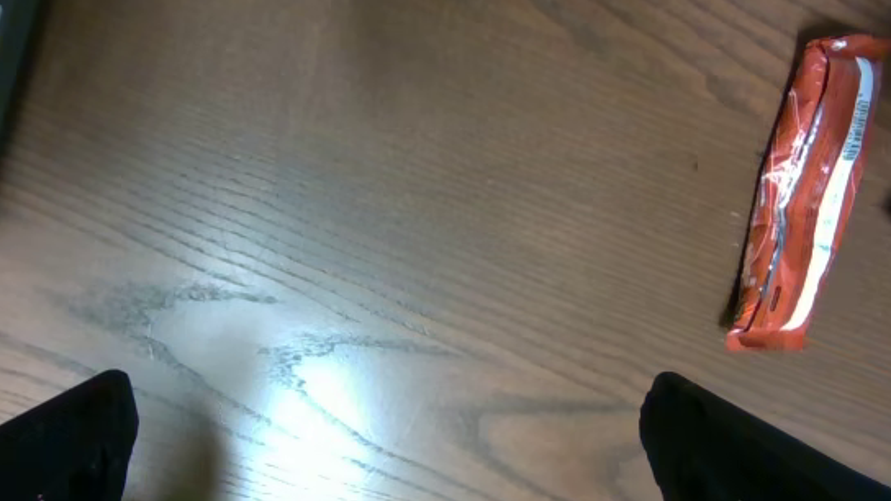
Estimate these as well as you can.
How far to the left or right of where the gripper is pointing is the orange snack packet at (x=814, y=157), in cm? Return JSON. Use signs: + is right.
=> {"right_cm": 23.1}
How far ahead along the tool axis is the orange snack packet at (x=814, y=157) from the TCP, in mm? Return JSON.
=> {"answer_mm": 198}
